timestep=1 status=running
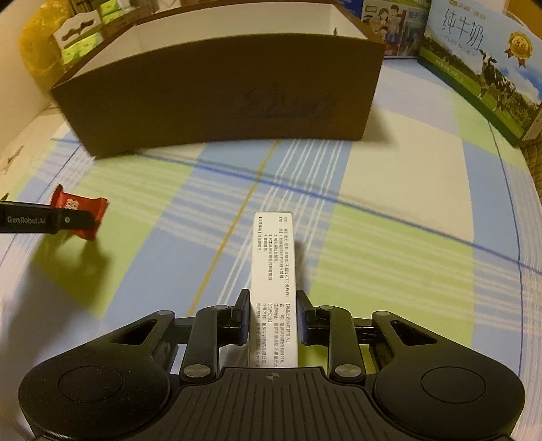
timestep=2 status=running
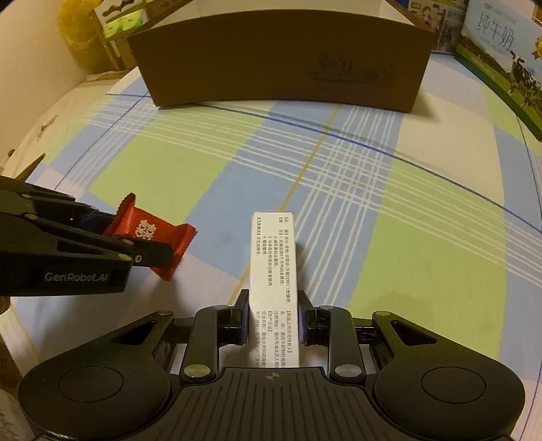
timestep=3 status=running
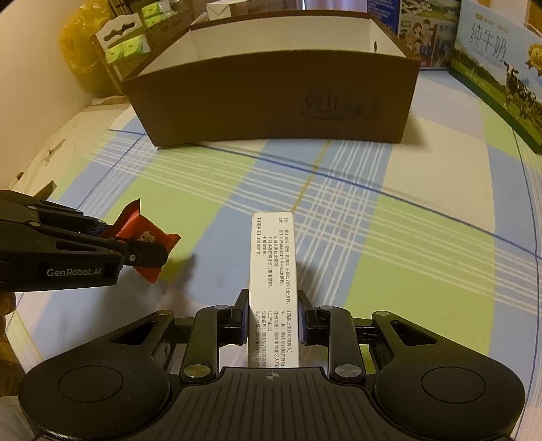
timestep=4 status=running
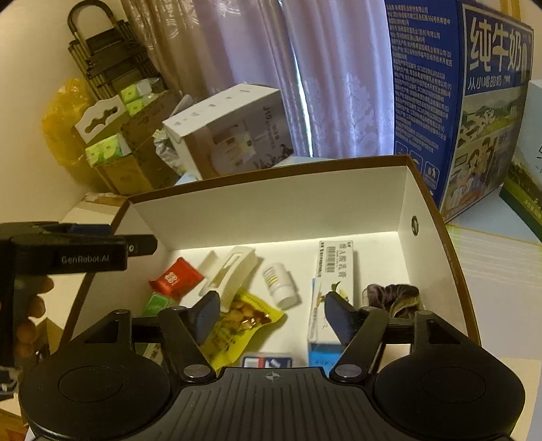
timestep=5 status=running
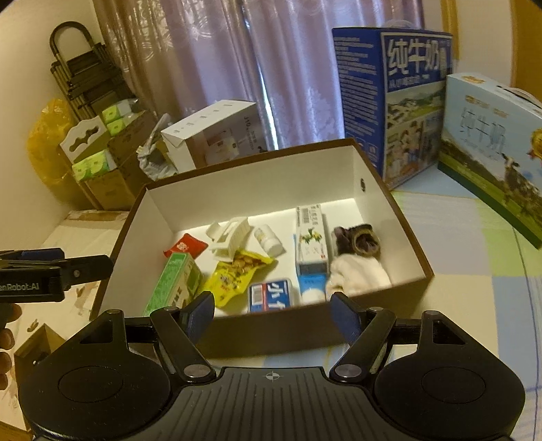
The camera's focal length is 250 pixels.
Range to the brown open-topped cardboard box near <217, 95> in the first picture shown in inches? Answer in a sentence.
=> From where the picture was taken, the brown open-topped cardboard box near <217, 95> in the first picture shown is about 8.6in away.
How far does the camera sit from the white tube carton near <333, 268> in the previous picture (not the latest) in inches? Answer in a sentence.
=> The depth of the white tube carton near <333, 268> in the previous picture (not the latest) is 10.1in.
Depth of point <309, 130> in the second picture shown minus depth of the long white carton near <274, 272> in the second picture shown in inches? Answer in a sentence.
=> Compared with the long white carton near <274, 272> in the second picture shown, point <309, 130> in the second picture shown is farther from the lens by 5.3in.
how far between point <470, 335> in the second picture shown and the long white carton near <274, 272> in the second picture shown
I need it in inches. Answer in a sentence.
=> The distance separating point <470, 335> in the second picture shown and the long white carton near <274, 272> in the second picture shown is roughly 6.6in.
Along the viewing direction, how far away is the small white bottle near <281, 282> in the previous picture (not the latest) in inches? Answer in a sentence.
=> In camera coordinates, the small white bottle near <281, 282> in the previous picture (not the latest) has a depth of 10.8in.
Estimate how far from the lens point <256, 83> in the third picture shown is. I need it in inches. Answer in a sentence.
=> The z-distance from the camera to point <256, 83> in the third picture shown is 9.7in.
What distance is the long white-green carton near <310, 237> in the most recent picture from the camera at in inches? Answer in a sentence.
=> The camera is separated from the long white-green carton near <310, 237> in the most recent picture by 13.3in.
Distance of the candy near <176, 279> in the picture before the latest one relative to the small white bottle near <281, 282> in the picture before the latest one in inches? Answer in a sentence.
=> The real-world distance between the small white bottle near <281, 282> in the picture before the latest one and the candy near <176, 279> in the picture before the latest one is approximately 5.5in.
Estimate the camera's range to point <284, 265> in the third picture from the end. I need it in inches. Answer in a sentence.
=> The camera is separated from point <284, 265> in the third picture from the end by 5.0in.
